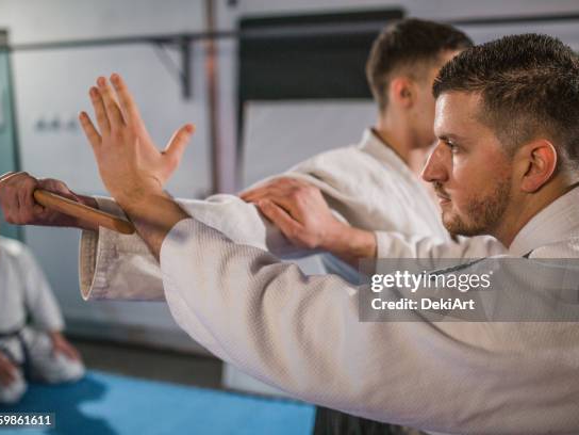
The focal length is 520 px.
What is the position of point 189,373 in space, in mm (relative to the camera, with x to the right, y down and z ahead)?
(-618, 969, 3236)

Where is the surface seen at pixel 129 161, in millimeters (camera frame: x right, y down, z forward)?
(-249, -87, 811)

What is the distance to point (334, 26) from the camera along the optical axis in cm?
288

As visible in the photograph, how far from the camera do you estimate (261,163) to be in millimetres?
3022

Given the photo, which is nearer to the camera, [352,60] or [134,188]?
[134,188]

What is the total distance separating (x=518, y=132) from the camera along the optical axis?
83 cm

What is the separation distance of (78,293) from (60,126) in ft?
3.91

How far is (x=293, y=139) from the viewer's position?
2961mm

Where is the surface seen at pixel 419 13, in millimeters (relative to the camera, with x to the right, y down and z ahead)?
(704, -1100, 2785)

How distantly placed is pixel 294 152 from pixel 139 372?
168 cm

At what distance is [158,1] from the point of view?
130 inches

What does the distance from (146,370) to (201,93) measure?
5.83ft

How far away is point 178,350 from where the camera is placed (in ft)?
11.5

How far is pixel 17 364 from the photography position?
10.2ft

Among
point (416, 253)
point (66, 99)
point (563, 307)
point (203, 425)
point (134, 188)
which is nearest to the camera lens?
point (563, 307)

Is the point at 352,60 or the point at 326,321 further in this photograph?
the point at 352,60

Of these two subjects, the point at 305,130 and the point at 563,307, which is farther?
the point at 305,130

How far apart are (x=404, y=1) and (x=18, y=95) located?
8.90 ft

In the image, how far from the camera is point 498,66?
836 mm

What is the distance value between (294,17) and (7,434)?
261 cm

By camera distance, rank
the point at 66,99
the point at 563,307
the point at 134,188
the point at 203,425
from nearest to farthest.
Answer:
the point at 563,307
the point at 134,188
the point at 203,425
the point at 66,99

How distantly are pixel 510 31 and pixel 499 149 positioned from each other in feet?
6.86

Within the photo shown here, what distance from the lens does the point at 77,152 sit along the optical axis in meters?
3.59
